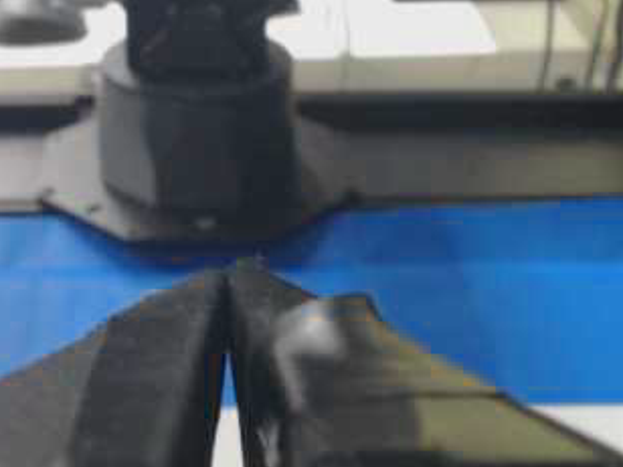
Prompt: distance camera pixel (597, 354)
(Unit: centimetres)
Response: Looks like 59.5 centimetres.

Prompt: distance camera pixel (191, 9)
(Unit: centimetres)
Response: Close to 61.4 centimetres.

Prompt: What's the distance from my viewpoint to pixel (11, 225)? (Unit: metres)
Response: 0.686 metres from the camera.

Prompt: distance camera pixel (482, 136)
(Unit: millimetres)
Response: About 803 millimetres from the camera.

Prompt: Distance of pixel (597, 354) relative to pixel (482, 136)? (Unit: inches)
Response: Around 9.3 inches, point to point.

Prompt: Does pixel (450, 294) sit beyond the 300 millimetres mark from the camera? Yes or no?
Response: yes

